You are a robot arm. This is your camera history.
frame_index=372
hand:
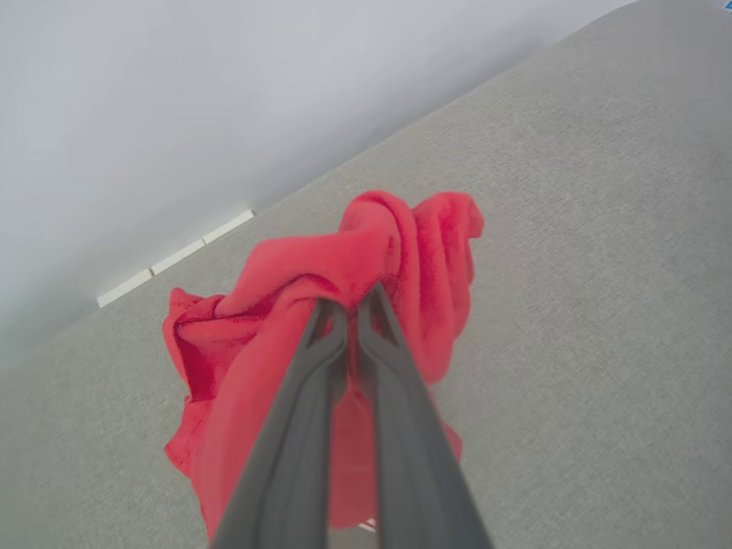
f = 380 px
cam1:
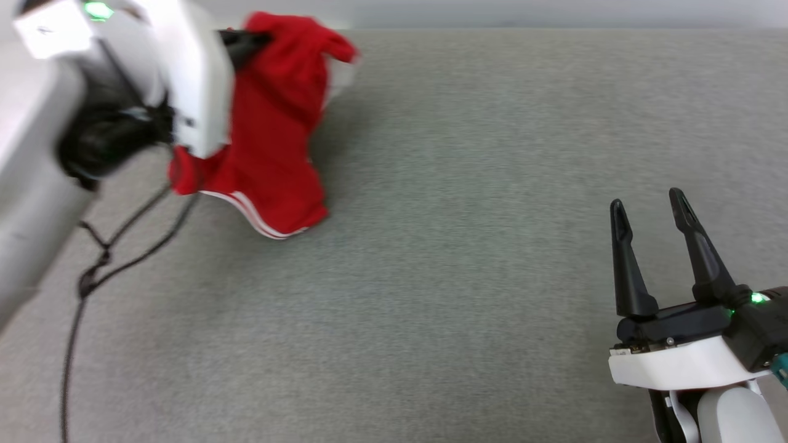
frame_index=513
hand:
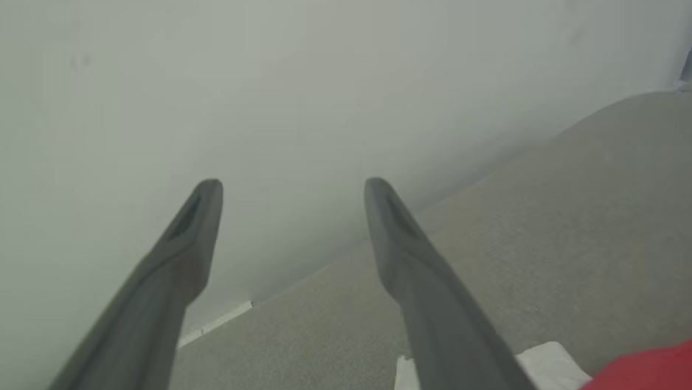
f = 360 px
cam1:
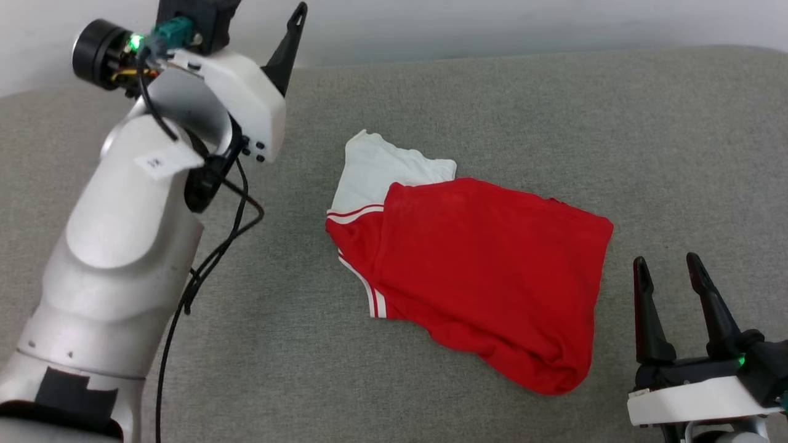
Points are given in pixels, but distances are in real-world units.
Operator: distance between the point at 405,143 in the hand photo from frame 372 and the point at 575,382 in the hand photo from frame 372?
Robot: approximately 28.1 cm
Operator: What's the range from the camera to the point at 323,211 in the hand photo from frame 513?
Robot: approximately 55.5 cm
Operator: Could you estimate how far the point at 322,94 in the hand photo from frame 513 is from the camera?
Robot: approximately 45.0 cm
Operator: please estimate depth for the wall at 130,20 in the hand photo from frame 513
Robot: approximately 31.7 cm
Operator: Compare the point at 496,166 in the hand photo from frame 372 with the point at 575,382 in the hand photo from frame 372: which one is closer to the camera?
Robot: the point at 575,382 in the hand photo from frame 372
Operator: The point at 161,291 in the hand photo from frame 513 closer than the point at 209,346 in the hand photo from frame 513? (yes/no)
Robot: yes
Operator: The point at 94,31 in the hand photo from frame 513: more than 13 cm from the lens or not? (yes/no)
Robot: yes
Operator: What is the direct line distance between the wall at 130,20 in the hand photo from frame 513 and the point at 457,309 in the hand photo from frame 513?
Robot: approximately 38.9 cm
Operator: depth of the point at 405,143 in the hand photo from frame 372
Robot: approximately 40.2 cm
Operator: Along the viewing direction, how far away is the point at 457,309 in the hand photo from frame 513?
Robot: approximately 7.0 cm
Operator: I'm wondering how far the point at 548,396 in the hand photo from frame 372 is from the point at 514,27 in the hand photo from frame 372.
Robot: approximately 61.9 cm
